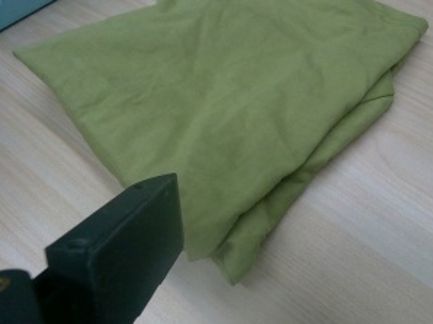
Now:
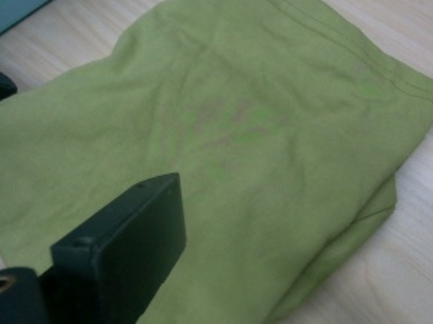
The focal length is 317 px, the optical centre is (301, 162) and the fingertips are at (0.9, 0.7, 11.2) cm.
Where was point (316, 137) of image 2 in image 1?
[326, 53]
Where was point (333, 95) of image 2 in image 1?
[337, 25]
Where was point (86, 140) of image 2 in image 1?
[146, 52]
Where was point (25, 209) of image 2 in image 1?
[103, 96]
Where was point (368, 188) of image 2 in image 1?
[372, 76]
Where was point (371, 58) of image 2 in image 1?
[363, 1]
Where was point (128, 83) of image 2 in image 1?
[177, 15]
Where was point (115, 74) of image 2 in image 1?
[164, 12]
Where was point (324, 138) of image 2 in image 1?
[333, 52]
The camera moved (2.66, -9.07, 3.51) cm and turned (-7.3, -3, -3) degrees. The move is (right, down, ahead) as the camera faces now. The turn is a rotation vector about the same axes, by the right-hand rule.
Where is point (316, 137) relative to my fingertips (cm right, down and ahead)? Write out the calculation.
Match in image 1: (326, 53)
Lens distortion: small
Corrected for the turn = (326, 53) rotated by (7.3, 3, 3) degrees = (352, 7)
Parallax in y = 7 - 137 = -130 px
Pixels from centre = 7 - 162 = -155 px
Depth = (focal length * move down - pixels from centre * move ahead) / parallax = (317 * (-9.07) - (-155) * 3.51) / (-130) = (-2875.19 - (-544.05)) / (-130) = -2331.14 / (-130) = 17.9 cm
Right of the camera = (x - centre x) * depth / focal length = (316 - 301) * 17.9 / 317 = 0.8 cm
Down from the camera = (y - centre y) * depth / focal length = (137 - 162) * 17.9 / 317 = -1.4 cm
From the fingertips = (right, down, depth) - fingertips = (0.8, -1.4, 17.9) - (0.9, 0.7, 11.2) = (-0.1, -2.1, 6.7) cm
Between the fingers? no
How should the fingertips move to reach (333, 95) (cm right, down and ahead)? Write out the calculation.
Match in image 1: (337, 25)
Lens distortion: small
Corrected for the turn = (337, 25) rotated by (7.3, 3, 3) degrees = (366, -25)
Parallax in y = -25 - 95 = -120 px
Pixels from centre = -25 - 162 = -187 px
Depth = (focal length * move down - pixels from centre * move ahead) / parallax = (317 * (-9.07) - (-187) * 3.51) / (-120) = (-2875.19 - (-656.37)) / (-120) = -2218.82 / (-120) = 18.5 cm
Right of the camera = (x - centre x) * depth / focal length = (333 - 301) * 18.5 / 317 = 1.9 cm
Down from the camera = (y - centre y) * depth / focal length = (95 - 162) * 18.5 / 317 = -3.9 cm
From the fingertips = (right, down, depth) - fingertips = (1.9, -3.9, 18.5) - (0.9, 0.7, 11.2) = (1.0, -4.6, 7.3) cm
Between the fingers? no
